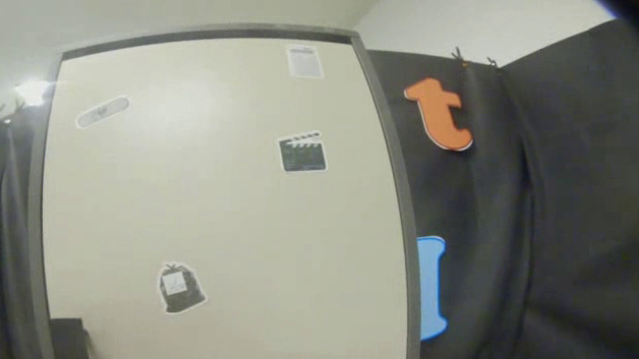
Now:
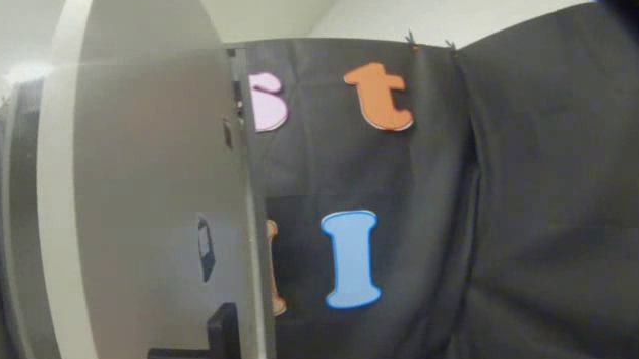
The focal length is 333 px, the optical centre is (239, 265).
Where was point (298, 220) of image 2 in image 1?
hidden
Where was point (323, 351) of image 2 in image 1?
out of view
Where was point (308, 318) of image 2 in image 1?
hidden
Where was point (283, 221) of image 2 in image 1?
hidden
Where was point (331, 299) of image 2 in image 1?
hidden
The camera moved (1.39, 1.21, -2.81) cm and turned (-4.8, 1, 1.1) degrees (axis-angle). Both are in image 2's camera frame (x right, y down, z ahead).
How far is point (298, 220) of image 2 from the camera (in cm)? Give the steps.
Same point in image 1: hidden, so can't triangulate
Depth by eye ≈ 89.9 cm
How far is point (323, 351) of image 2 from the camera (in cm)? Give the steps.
Same point in image 1: out of view, so can't triangulate
Depth by eye ≈ 95.2 cm
